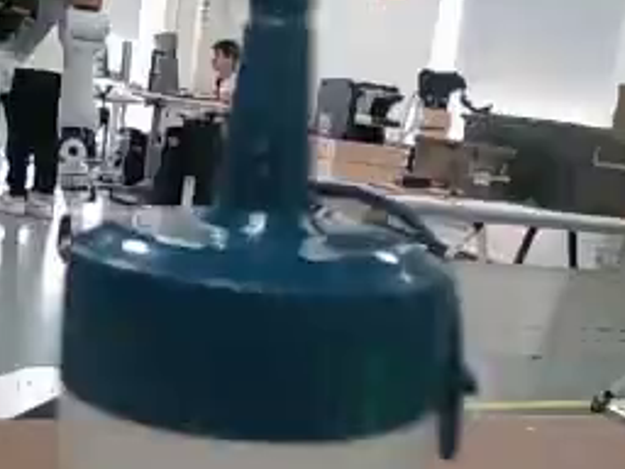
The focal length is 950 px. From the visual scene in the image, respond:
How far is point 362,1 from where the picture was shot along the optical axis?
21.524ft

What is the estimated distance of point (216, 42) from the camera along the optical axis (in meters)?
6.461

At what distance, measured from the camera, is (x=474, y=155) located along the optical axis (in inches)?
98.11

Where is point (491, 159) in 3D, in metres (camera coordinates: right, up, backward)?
(0.469, 0.194, -2.515)

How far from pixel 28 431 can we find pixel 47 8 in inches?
66.06

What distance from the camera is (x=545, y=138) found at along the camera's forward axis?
2543mm

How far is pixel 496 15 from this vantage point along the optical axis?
5747mm

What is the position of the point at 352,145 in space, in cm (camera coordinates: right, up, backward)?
(9.8, 22.1, -238.4)

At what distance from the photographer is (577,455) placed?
539 millimetres

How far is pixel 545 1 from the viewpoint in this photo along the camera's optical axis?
5383mm

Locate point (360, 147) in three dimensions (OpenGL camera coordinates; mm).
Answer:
(117, 215, -2387)

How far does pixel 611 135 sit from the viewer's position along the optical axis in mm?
2529

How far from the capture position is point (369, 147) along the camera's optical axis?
239.2 centimetres
